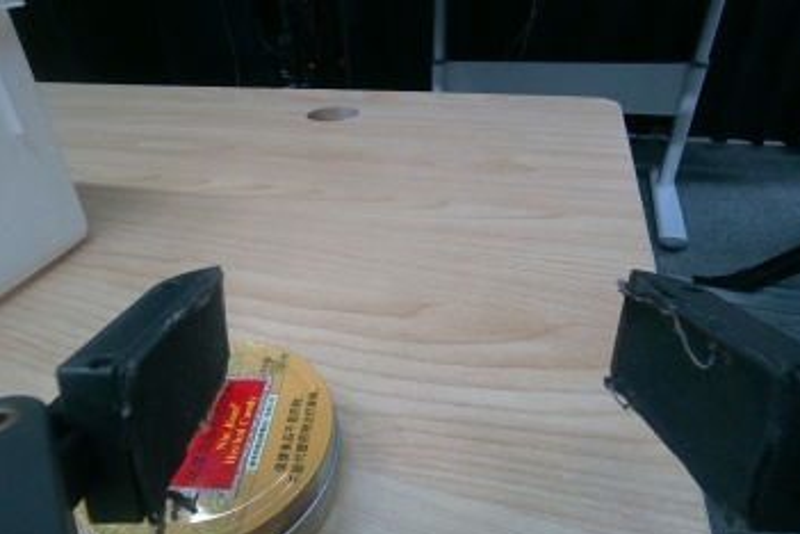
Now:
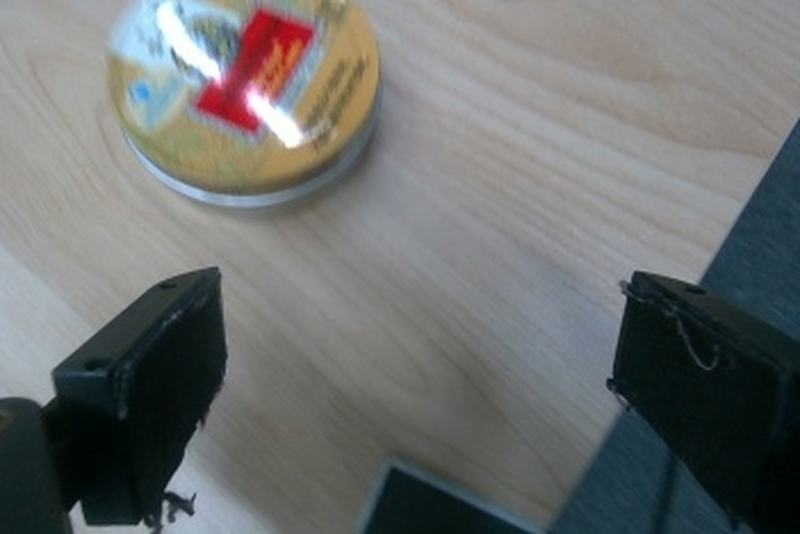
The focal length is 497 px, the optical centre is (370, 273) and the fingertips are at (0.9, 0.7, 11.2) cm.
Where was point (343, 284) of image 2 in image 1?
out of view
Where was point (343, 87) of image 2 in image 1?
[302, 420]
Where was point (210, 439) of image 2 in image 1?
out of view
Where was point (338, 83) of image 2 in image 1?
[297, 418]
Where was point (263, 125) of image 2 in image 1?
[236, 476]
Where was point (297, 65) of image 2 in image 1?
[255, 415]
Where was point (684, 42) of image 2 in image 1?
[552, 301]
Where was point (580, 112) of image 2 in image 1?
[508, 375]
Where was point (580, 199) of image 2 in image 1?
[549, 444]
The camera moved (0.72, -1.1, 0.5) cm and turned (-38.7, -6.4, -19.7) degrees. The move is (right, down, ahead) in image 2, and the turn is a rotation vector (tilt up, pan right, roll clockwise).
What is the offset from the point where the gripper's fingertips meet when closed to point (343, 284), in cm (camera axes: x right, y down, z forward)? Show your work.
Same point in image 1: out of view, so can't triangulate
Depth ≈ 13.5 cm
Right of the camera = (x - centre x) * depth / focal length = (343 - 370) * 13.5 / 497 = -0.7 cm
Down from the camera = (y - centre y) * depth / focal length = (284 - 273) * 13.5 / 497 = 0.3 cm
Offset = (right, down, depth) - fingertips = (-0.7, 0.3, 13.5) - (0.9, 0.7, 11.2) = (-1.6, -0.4, 2.3) cm
Between the fingers? no
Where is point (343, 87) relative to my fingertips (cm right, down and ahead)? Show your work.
Same point in image 1: (302, 420)
Lens distortion: small
Without the rotation = (302, 420) rotated by (38.7, 6.4, 19.7) degrees = (371, 53)
Shift in y = 53 - 87 = -34 px
Pixels from centre = 53 - 273 = -220 px
Depth = (focal length * move down - pixels from centre * move ahead) / shift = (497 * (-1.1) - (-220) * 0.5) / (-34) = (-546.7 - (-110)) / (-34) = -436.7 / (-34) = 12.8 cm
Right of the camera = (x - centre x) * depth / focal length = (343 - 370) * 12.8 / 497 = -0.7 cm
Down from the camera = (y - centre y) * depth / focal length = (87 - 273) * 12.8 / 497 = -4.8 cm
Offset = (right, down, depth) - fingertips = (-0.7, -4.8, 12.8) - (0.9, 0.7, 11.2) = (-1.6, -5.5, 1.6) cm
Between the fingers? no
